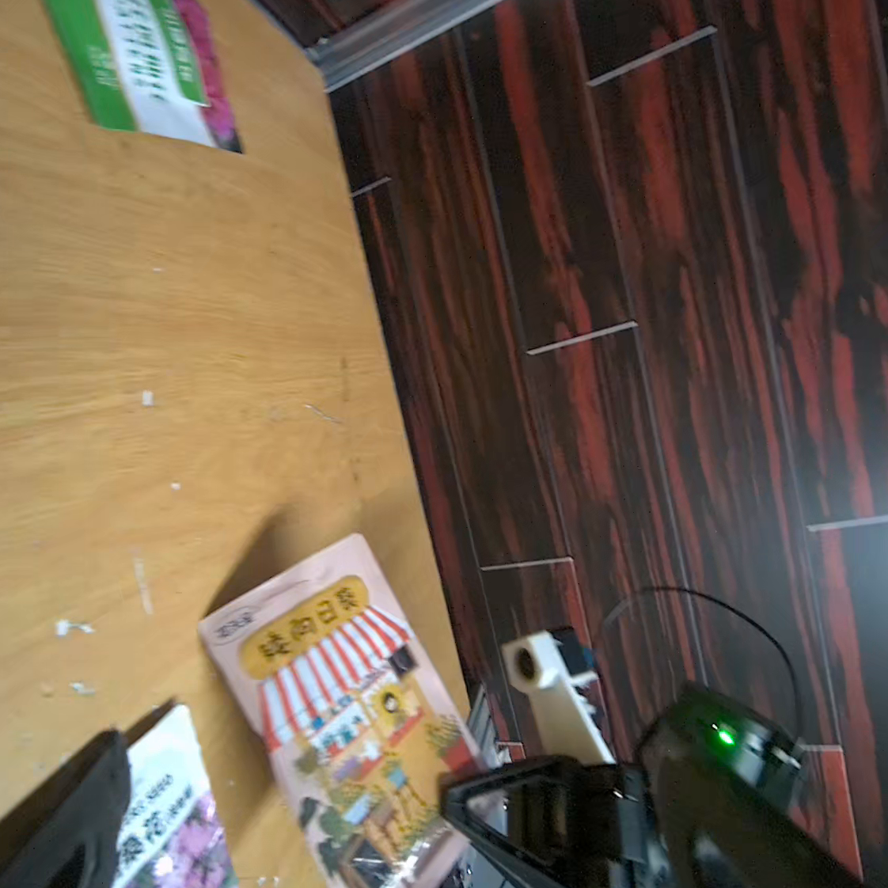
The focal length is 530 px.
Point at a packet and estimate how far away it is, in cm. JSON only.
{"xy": [333, 681], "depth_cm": 30.0}
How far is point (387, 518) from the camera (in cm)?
52.5
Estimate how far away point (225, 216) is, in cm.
37.4
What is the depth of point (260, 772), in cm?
30.4
